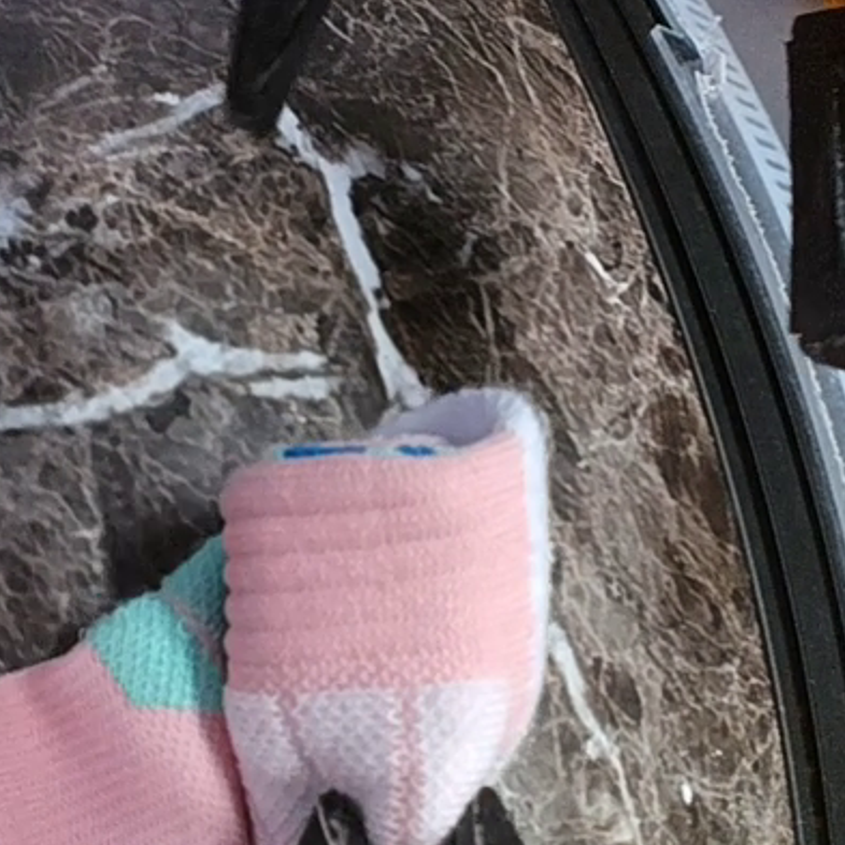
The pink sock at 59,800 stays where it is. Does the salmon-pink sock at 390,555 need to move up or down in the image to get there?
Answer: down
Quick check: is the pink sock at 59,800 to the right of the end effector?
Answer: no
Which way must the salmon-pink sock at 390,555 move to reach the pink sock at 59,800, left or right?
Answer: left
